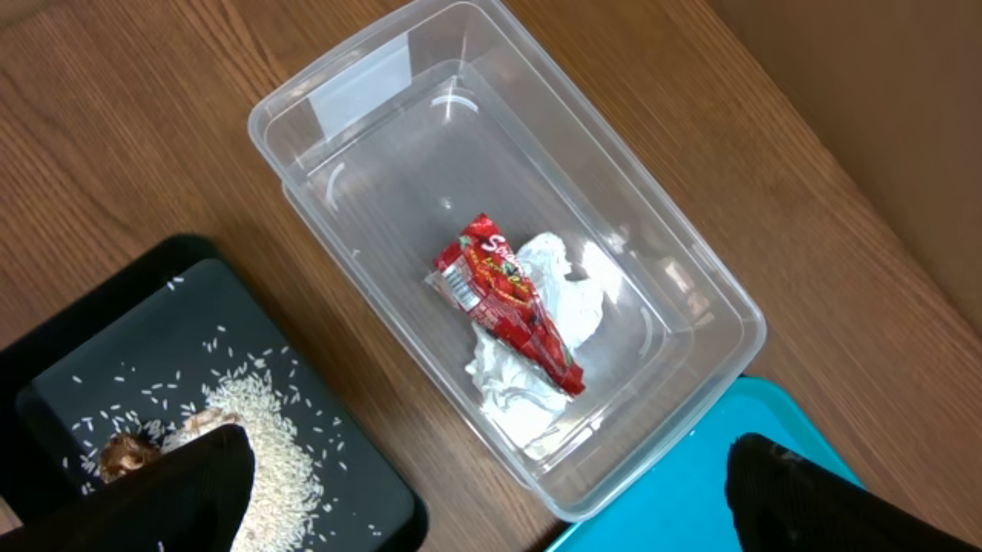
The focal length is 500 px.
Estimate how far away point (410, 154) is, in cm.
41.0
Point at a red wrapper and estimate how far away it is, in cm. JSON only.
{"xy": [482, 281], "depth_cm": 33.7}
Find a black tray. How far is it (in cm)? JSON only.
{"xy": [131, 335], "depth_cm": 35.7}
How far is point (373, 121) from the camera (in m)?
0.403
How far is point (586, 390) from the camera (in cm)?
40.2
